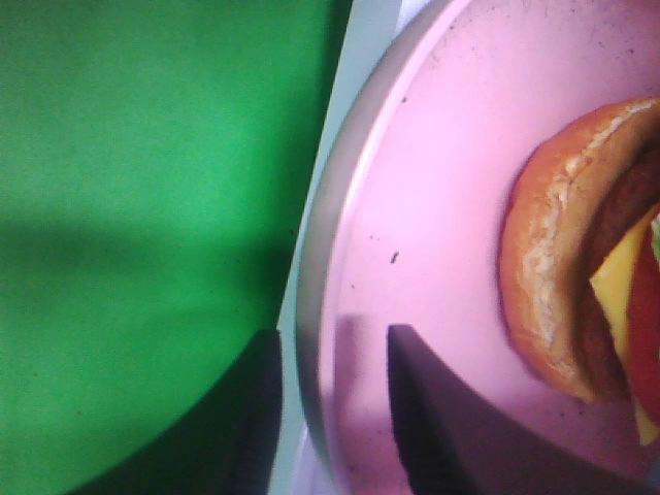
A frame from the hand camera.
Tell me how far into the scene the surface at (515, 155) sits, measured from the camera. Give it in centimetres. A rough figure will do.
The range from the camera to the surface at (515, 155) is 17 cm.

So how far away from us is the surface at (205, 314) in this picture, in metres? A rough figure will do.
In camera coordinates, the surface at (205, 314) has a depth of 0.17 m.

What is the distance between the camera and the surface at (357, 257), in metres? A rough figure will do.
The distance between the lens and the surface at (357, 257) is 0.13 m.

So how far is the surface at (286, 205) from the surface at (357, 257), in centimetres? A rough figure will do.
A straight line from the surface at (286, 205) to the surface at (357, 257) would be 5 cm long.

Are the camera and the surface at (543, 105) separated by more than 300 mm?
nope

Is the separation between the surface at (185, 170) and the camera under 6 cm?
nope

